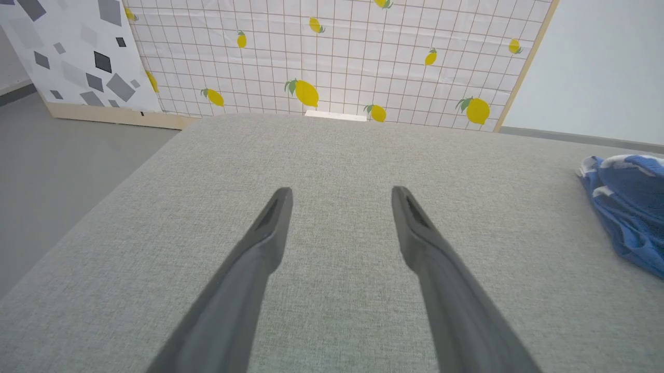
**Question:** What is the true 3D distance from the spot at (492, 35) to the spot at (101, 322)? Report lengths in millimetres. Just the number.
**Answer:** 978

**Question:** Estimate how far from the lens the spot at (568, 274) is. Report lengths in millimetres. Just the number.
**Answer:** 196

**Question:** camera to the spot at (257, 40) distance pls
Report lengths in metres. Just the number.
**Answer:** 0.794

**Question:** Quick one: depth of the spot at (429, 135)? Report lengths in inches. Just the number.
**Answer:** 14.9

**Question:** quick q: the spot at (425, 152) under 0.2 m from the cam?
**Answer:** No

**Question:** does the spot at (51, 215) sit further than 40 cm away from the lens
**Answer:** Yes

